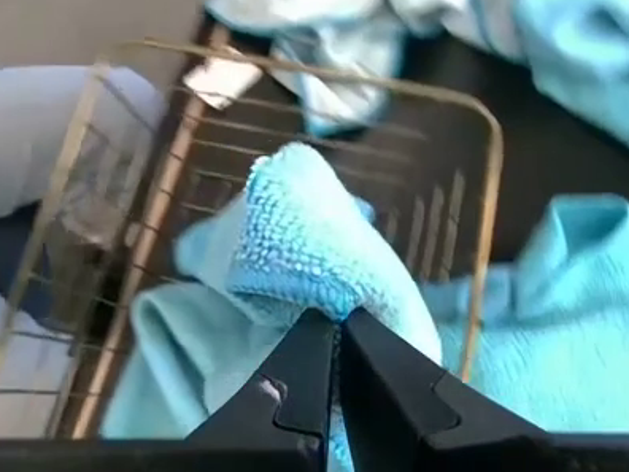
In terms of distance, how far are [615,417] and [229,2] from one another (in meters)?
0.39

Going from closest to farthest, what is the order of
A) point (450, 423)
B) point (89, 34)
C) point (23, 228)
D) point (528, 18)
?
point (450, 423) < point (528, 18) < point (23, 228) < point (89, 34)

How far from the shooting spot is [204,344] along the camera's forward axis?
0.989 ft

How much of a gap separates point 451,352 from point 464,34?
0.26m

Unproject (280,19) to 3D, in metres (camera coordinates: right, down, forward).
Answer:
(-0.026, -0.160, 0.386)

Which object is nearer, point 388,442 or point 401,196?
point 388,442

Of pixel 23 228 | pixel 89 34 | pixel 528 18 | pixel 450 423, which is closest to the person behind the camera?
pixel 450 423

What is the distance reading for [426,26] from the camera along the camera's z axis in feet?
1.32

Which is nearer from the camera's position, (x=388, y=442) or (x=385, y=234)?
(x=388, y=442)

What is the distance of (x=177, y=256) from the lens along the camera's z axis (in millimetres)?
368

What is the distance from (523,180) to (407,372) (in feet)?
1.17

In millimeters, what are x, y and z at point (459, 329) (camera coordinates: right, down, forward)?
(87, 56, 314)

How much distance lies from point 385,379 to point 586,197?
376 millimetres

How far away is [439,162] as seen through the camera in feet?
1.31

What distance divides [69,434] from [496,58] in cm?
42.6

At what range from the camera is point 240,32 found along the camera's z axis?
42.2 cm

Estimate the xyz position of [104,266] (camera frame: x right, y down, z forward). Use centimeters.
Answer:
(-14.9, 2.1, 35.8)

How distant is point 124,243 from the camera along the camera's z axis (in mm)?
369

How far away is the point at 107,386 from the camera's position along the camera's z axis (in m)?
0.34

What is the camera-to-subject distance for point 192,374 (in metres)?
0.30

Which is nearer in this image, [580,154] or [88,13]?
[580,154]

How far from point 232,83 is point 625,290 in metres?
0.31

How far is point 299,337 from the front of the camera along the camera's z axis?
87 millimetres
